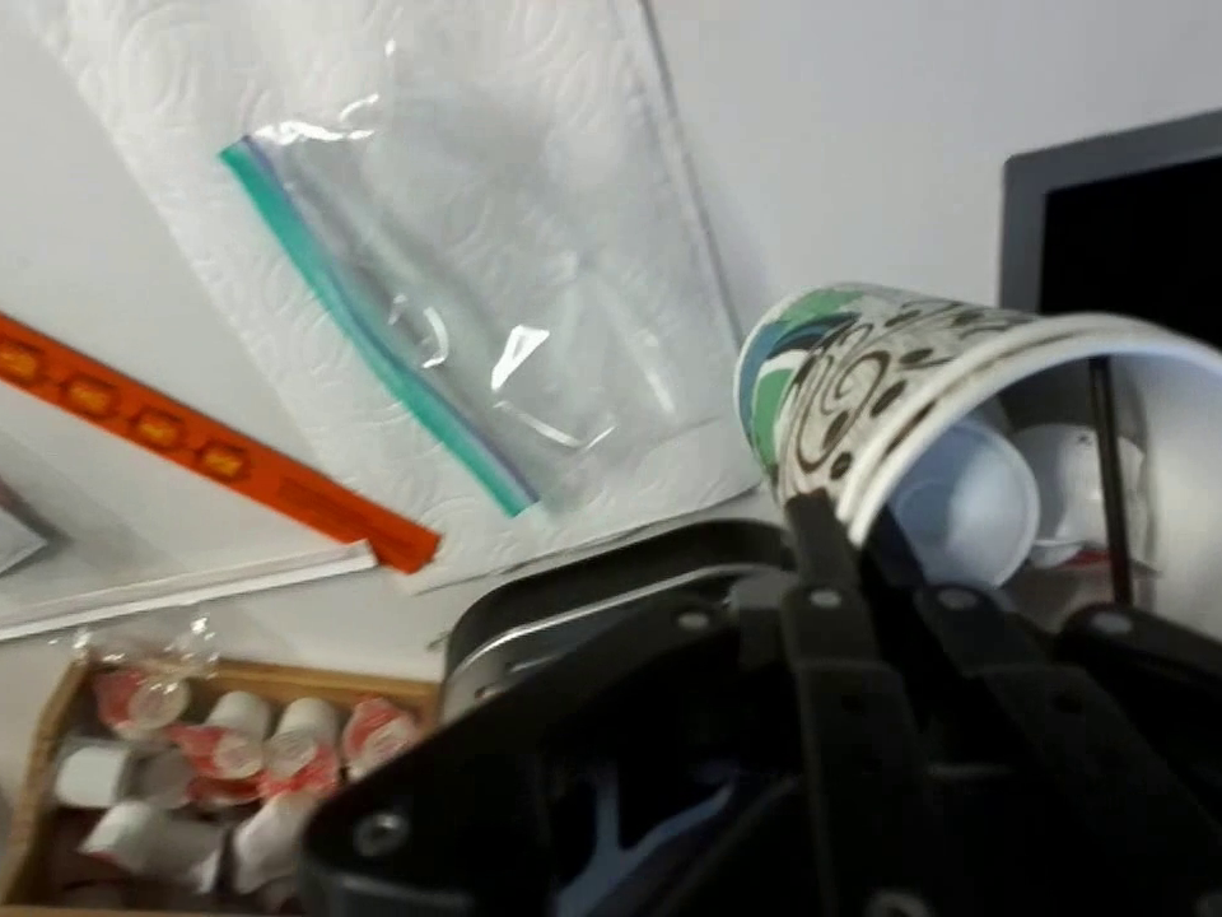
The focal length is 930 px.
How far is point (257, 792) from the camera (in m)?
0.461
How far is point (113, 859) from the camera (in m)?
0.421
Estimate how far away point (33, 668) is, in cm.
44.8
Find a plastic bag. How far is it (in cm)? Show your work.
Position in the image: (497, 326)
Endpoints: (364, 98), (619, 471)
Span in the image = sqrt((619 - 364)^2 + (471 - 98)^2) = 452 px
True span ≈ 18.1 cm
Depth = focal length * true span / span in the image = 930 * 18.1 / 452 = 37.2 cm
